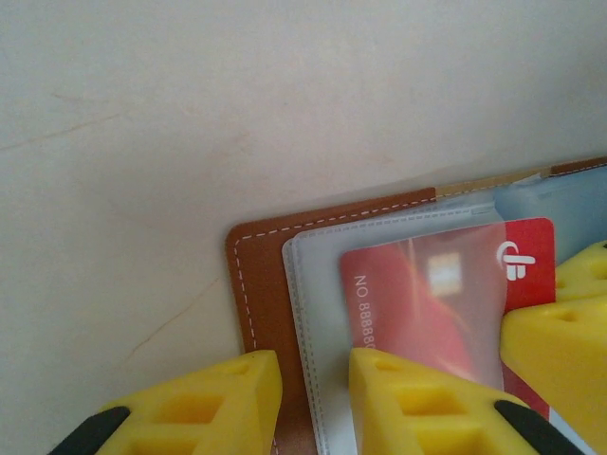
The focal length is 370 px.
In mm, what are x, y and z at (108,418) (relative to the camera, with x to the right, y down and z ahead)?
(-32, 31, 60)

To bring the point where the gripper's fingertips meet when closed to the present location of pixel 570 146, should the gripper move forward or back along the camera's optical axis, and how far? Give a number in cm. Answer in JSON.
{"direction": "forward", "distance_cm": 2.8}

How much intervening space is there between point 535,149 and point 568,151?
0.015 meters

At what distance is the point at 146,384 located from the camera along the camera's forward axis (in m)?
0.083

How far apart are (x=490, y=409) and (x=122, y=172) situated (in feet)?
0.266

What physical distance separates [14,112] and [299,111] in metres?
0.056

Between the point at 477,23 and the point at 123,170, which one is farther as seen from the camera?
the point at 477,23

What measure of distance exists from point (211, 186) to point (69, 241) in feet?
0.100

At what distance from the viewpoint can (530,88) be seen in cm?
11.2

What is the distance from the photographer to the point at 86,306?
0.077 meters

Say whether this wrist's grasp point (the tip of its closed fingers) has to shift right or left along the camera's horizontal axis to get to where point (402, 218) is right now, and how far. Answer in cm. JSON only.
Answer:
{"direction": "right", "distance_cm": 2.3}

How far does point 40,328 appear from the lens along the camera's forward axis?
0.074m

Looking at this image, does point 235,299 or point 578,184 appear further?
point 578,184

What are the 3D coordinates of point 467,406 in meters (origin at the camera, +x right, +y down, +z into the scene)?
(0.027, 0.030, 0.062)

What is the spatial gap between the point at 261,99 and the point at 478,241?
6.3 centimetres

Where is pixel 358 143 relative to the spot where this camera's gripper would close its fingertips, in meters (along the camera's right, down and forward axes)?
(0.012, -0.056, 0.001)

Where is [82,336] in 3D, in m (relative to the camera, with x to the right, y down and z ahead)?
(-0.046, 0.023, 0.077)

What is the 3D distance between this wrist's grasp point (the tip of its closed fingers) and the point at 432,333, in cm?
3.2

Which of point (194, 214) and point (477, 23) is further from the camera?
point (477, 23)

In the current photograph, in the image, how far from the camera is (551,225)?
9.1 centimetres

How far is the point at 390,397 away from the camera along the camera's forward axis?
0.066 m

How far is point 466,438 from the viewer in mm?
58

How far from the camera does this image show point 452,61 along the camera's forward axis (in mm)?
101

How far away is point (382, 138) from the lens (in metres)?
0.096
